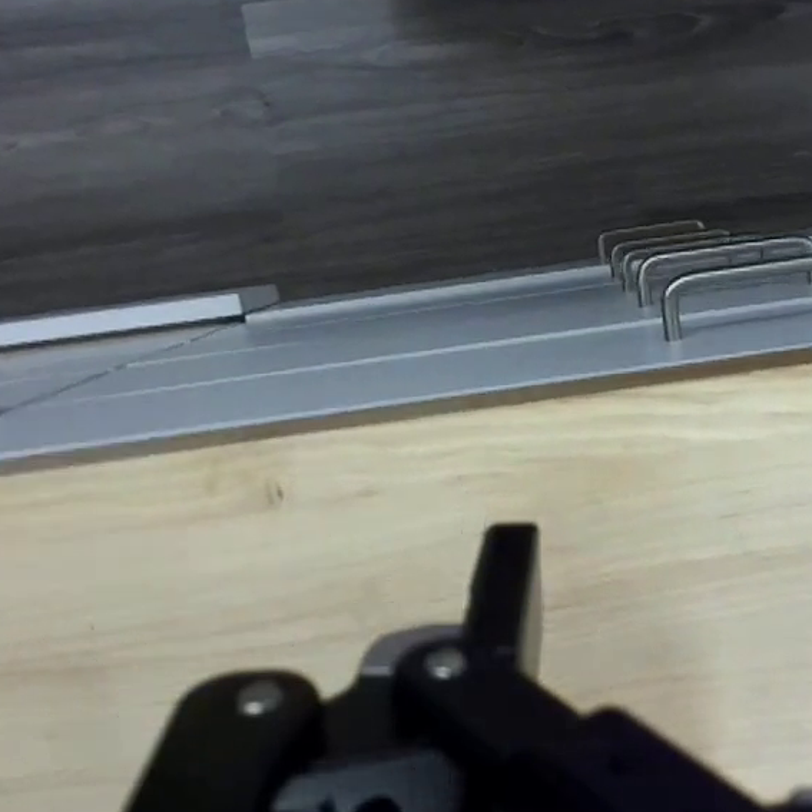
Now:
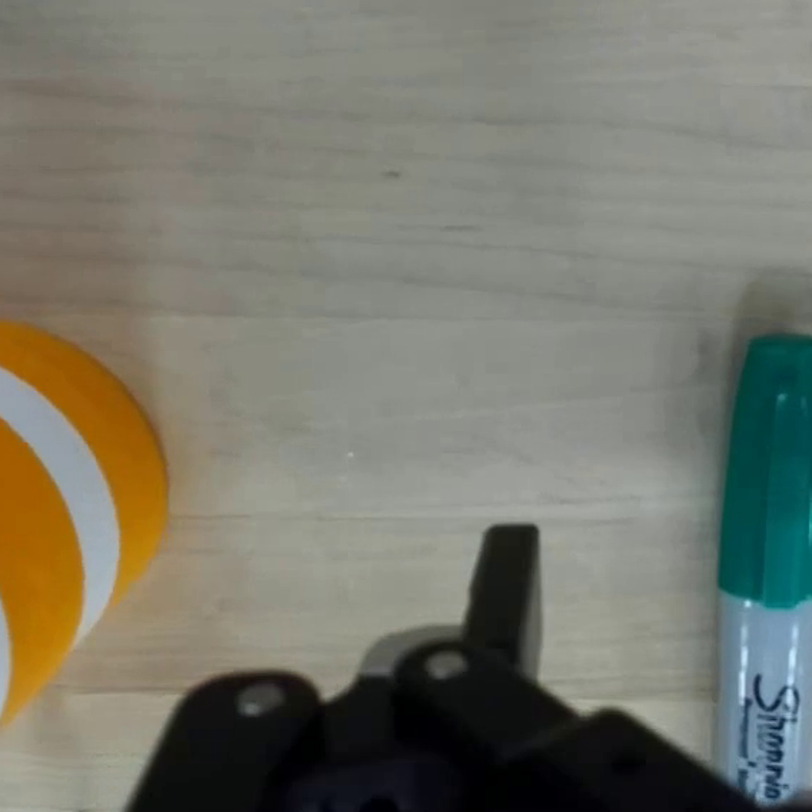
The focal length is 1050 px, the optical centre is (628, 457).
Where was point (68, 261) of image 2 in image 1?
hidden
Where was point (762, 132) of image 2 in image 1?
out of view
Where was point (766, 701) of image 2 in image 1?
out of view
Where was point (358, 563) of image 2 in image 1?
out of view
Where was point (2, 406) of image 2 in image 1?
out of view
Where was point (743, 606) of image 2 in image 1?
out of view
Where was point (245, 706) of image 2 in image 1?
on the gripper
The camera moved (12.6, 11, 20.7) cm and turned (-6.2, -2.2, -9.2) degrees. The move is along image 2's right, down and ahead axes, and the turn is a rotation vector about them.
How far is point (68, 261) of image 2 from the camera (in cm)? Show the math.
Same point in image 1: hidden, so can't triangulate
Estimated depth ≈ 20.1 cm
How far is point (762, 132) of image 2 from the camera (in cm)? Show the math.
Same point in image 1: out of view, so can't triangulate
Estimated depth ≈ 19.1 cm
